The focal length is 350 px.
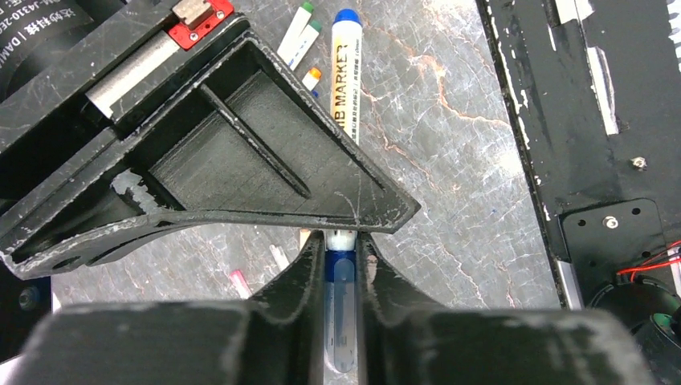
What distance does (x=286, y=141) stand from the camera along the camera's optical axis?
0.120 metres

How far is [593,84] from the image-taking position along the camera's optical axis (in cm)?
27.8

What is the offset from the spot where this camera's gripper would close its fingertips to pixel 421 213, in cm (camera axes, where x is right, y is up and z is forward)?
(7.8, -0.2, 20.0)

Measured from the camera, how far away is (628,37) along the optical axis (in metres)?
0.264

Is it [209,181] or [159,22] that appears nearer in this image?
[159,22]

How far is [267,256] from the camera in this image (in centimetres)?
41.5

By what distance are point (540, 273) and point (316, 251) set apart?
296 mm

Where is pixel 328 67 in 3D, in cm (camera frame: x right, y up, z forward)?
(-1.7, 12.3, 33.9)

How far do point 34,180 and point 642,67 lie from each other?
37.3 centimetres

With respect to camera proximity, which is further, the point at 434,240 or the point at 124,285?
the point at 124,285

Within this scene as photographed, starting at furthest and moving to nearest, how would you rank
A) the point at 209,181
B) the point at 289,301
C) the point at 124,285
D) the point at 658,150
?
the point at 124,285 > the point at 658,150 > the point at 209,181 > the point at 289,301

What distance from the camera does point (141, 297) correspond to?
1.628 feet

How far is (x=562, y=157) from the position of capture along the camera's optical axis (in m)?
0.299

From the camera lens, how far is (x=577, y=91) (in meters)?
0.283

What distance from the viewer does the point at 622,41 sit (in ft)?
0.870

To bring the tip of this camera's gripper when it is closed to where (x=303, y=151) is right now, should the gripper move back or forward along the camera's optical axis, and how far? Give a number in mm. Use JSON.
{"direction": "back", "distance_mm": 30}

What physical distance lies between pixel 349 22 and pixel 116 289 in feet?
1.789

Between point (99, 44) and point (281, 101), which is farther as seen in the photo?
point (281, 101)

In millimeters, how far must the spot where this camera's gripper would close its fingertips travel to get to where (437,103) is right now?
215

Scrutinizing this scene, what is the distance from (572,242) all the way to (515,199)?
62mm

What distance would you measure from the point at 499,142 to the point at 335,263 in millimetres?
241

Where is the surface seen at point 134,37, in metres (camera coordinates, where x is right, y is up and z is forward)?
(-0.058, 0.043, 0.095)

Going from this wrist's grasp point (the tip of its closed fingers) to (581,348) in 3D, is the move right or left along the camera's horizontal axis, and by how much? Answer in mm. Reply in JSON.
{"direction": "right", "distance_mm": 24}

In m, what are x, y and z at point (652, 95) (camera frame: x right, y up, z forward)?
(0.239, 0.076, 0.268)

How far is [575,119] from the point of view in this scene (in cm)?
28.9

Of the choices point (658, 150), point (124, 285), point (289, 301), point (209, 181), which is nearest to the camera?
point (289, 301)

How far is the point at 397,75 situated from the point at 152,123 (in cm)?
25.9
